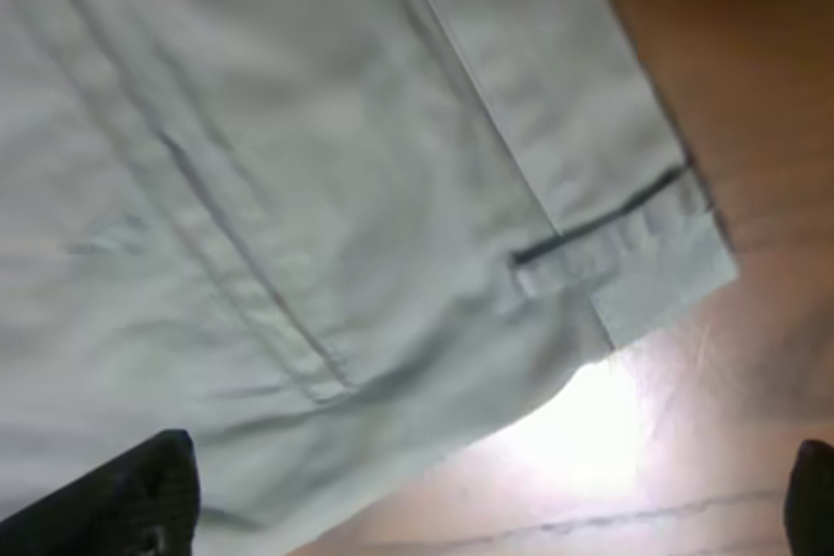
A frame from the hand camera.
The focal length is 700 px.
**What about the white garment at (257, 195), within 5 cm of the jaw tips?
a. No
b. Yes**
a. No

